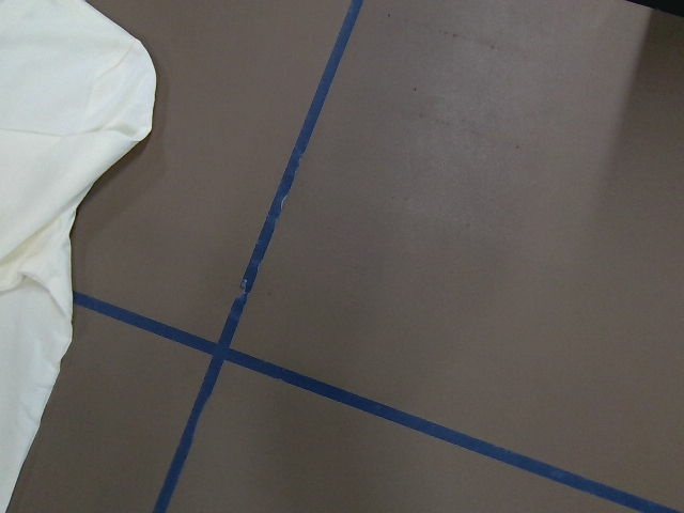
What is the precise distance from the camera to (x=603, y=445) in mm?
378

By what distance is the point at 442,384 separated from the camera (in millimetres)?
389

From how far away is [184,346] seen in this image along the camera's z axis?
40.1 cm

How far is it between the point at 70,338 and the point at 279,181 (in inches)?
8.45

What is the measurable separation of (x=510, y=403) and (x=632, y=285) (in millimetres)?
136

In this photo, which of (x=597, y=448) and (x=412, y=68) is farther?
(x=412, y=68)

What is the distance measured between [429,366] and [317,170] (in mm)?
185

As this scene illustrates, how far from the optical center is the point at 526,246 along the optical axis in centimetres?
40.1

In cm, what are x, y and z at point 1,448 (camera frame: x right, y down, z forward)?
(-27.4, 15.5, 39.4)

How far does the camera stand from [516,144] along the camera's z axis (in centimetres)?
41.3

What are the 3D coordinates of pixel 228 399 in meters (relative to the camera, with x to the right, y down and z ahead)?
(-0.092, 0.115, 0.394)

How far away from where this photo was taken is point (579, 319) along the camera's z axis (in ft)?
1.286

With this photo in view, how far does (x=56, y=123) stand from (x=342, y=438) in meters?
0.363

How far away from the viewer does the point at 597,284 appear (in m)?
0.395

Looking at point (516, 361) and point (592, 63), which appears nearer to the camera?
point (516, 361)

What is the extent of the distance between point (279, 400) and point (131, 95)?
0.944 ft

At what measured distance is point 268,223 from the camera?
0.413 m

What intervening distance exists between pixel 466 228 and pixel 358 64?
0.170m

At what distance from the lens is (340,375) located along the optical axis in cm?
39.3

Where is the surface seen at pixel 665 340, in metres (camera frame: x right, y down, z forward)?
(0.253, 0.067, 0.387)
